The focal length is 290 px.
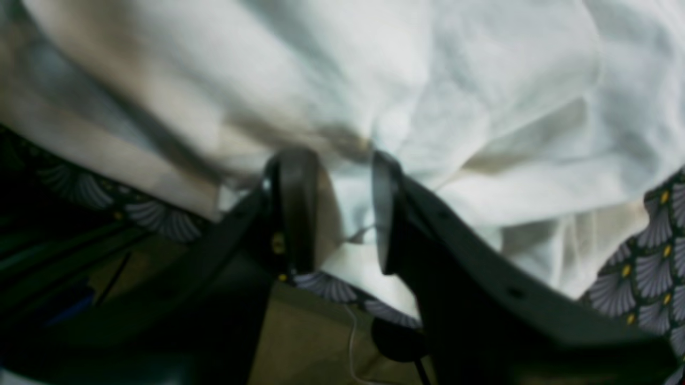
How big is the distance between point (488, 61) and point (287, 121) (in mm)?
67

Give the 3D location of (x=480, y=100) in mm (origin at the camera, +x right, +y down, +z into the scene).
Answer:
(44, -30, 95)

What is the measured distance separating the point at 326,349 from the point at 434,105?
1086 millimetres

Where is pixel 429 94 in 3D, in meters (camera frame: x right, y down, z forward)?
(0.028, -0.032, 0.095)

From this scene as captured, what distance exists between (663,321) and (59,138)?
0.971 feet

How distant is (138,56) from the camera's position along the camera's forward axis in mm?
91

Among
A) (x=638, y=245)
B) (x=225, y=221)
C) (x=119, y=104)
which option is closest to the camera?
(x=225, y=221)

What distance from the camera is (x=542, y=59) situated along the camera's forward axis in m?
0.093

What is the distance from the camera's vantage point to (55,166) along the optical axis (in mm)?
118

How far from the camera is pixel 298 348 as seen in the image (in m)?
1.006

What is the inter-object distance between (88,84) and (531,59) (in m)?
0.154

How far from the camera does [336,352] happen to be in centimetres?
102.0

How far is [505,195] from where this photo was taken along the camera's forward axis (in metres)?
0.103

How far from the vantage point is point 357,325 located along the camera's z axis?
1.008 meters

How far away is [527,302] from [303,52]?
0.086 metres

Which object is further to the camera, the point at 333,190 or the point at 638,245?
the point at 638,245

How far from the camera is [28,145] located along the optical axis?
0.115m

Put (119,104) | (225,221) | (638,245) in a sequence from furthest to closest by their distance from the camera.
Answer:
1. (638,245)
2. (119,104)
3. (225,221)

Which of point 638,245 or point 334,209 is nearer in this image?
point 334,209

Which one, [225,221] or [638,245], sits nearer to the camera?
[225,221]

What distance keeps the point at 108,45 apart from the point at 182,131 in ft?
0.107

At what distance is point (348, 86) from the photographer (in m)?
0.093

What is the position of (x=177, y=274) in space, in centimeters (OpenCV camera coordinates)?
(-3.6, 1.7, 6.3)
